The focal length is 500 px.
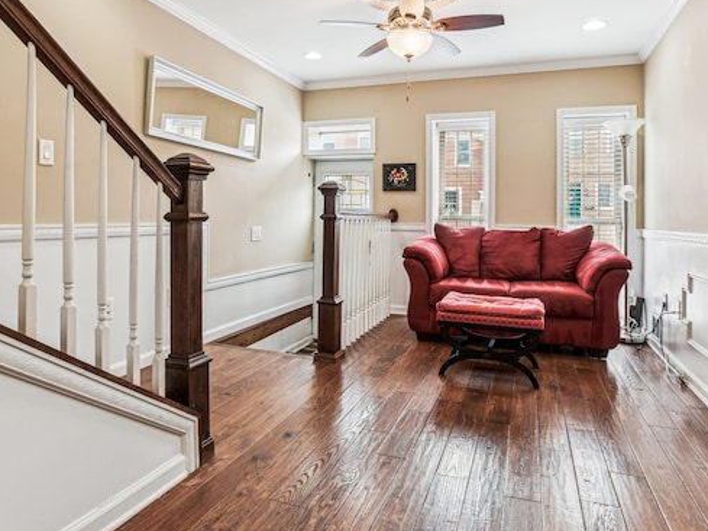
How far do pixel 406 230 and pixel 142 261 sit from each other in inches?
112

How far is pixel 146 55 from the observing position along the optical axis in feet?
10.9

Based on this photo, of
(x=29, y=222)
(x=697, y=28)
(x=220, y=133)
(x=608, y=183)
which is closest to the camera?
(x=29, y=222)

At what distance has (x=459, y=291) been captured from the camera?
3.94 meters

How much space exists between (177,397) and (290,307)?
3.31 m

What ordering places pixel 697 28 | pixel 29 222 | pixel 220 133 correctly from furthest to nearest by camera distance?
pixel 220 133 > pixel 697 28 > pixel 29 222

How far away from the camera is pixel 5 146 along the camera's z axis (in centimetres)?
242

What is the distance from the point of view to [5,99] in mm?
2422

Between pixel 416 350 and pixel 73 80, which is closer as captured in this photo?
pixel 73 80

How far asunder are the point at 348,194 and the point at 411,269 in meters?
1.86

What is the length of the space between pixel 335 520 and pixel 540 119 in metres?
4.38

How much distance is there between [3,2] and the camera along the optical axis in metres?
1.22

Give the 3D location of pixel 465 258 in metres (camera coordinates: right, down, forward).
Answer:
(0.98, -0.06, 4.47)

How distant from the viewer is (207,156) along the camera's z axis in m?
3.93

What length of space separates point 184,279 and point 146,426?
53 centimetres

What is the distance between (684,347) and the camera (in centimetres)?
323

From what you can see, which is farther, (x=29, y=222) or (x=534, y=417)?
(x=534, y=417)

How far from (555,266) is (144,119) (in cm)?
334

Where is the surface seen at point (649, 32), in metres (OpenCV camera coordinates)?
(2.35, -1.86, 4.06)

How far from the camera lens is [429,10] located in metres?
3.17

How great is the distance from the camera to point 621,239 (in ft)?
15.3

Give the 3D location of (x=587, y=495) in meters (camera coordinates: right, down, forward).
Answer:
(0.83, 0.82, 1.81)
